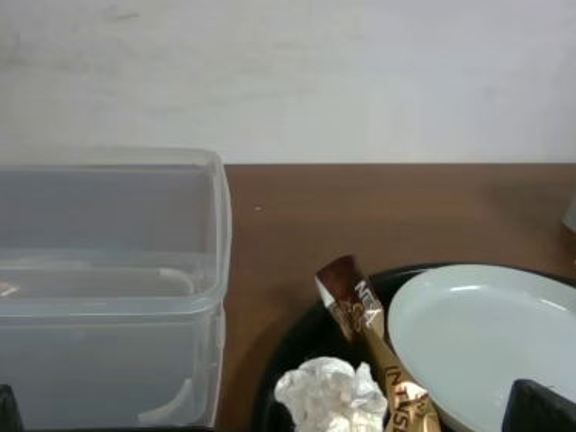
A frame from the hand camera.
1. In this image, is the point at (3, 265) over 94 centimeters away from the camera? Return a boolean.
false
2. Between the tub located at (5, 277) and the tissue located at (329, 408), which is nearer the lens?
The closer one is the tissue.
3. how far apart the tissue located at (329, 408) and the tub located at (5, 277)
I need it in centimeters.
Roughly 28.0 centimeters.
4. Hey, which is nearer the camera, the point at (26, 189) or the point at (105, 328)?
The point at (105, 328) is in front.
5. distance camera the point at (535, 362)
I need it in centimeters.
35.4 centimeters.
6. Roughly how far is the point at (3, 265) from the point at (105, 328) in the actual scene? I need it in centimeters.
Estimated: 23.5 centimeters.
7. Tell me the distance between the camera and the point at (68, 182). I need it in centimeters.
The point at (68, 182) sits about 37.8 centimeters away.
